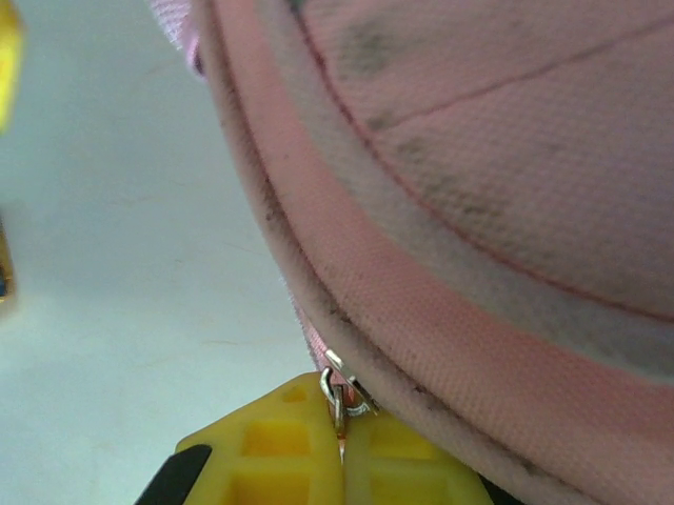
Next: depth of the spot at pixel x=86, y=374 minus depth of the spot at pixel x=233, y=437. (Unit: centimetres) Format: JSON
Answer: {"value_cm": 16.7}
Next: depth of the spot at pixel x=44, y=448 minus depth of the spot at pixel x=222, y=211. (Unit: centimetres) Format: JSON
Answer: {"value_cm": 4.0}
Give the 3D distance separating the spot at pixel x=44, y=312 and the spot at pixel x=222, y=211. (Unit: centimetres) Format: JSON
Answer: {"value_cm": 14.2}
